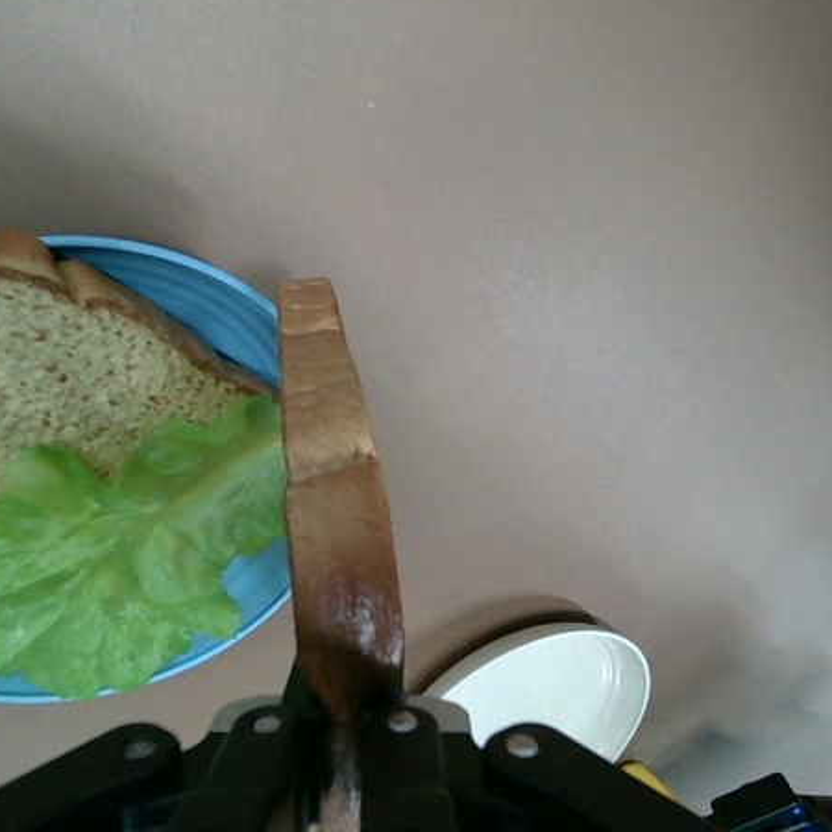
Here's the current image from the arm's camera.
far object the lettuce vs the held slice: The lettuce.
